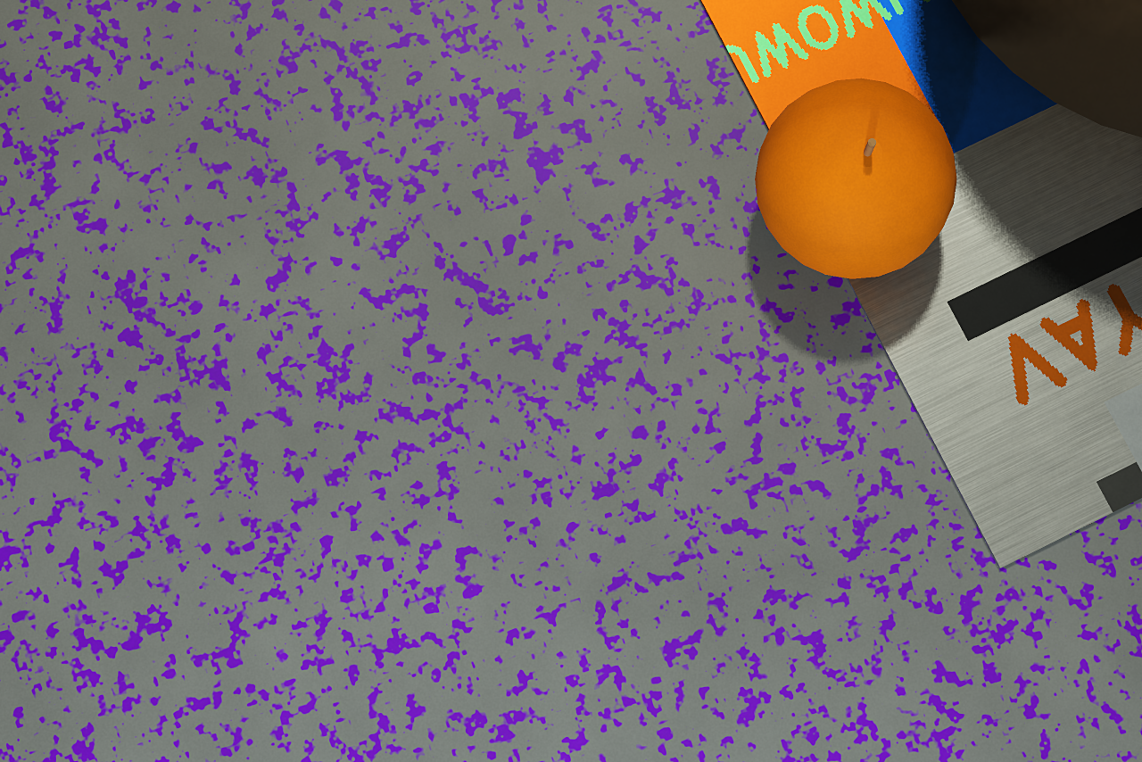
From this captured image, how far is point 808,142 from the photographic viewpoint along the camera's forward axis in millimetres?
648

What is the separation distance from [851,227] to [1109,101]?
10.3 cm

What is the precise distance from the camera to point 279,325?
695mm

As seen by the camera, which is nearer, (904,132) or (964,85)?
(904,132)

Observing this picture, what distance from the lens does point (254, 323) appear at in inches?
27.36

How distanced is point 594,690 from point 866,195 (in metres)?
0.175

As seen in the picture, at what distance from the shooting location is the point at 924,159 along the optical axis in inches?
25.49

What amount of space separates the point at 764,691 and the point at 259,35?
0.272 m

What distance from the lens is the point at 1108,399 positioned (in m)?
0.688

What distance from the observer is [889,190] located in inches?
25.32

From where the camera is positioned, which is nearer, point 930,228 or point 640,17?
point 930,228

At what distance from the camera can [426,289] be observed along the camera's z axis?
0.697 meters

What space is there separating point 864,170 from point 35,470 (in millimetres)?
278

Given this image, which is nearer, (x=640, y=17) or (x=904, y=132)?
(x=904, y=132)

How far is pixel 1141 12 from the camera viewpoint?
0.612 meters

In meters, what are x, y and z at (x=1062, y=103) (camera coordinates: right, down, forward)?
(0.161, -0.091, 0.704)

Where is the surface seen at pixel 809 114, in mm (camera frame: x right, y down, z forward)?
(73, -81, 653)

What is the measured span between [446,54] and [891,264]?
16.6 centimetres

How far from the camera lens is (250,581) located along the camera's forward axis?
26.74 inches

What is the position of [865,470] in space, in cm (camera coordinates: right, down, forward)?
(9.4, 2.9, 68.5)

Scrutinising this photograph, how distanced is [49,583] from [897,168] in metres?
0.295
